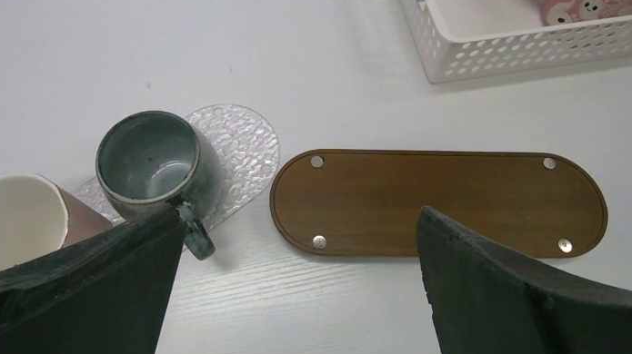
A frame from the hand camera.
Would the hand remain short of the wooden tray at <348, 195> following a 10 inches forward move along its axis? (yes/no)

no

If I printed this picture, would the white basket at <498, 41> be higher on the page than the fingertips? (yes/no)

yes

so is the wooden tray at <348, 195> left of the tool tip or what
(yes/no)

no

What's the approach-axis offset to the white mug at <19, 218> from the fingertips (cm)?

7.2 centimetres

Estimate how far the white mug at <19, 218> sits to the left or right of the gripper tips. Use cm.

left by 21.4 centimetres

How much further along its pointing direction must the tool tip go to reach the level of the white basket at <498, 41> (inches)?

9.9 inches

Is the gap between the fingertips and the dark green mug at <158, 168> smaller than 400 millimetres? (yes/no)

yes

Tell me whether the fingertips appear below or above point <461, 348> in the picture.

above

